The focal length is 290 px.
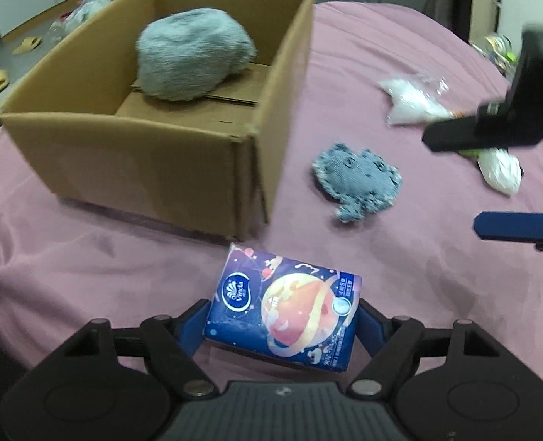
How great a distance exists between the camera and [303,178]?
19.8 cm

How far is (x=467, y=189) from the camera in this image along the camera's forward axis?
211 mm

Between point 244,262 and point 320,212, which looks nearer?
point 244,262

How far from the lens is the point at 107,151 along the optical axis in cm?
10.7

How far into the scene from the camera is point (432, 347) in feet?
0.264

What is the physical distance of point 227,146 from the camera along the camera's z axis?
0.305ft

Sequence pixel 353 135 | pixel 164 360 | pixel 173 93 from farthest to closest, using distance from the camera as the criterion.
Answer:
pixel 353 135
pixel 173 93
pixel 164 360

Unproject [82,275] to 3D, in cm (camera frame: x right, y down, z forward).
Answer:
(-11.9, 3.2, 14.9)

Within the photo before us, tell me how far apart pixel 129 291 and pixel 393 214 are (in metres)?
0.180

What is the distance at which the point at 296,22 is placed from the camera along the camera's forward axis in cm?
13.7

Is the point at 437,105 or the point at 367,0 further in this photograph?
the point at 367,0

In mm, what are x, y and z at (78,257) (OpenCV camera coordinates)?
(-125, 22, 154)

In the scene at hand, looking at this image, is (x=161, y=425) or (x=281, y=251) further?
(x=281, y=251)

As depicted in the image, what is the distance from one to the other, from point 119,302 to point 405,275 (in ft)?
0.579

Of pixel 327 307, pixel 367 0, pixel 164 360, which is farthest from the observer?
pixel 367 0

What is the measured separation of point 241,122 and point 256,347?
0.163 meters

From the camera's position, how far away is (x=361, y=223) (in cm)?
18.5

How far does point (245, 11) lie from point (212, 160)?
193 millimetres

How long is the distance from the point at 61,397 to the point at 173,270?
0.379ft

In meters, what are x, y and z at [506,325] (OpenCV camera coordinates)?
(0.179, 0.077, 0.153)

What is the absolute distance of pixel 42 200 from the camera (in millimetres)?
170

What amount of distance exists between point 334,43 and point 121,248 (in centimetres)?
30.8

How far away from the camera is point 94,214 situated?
16.9cm
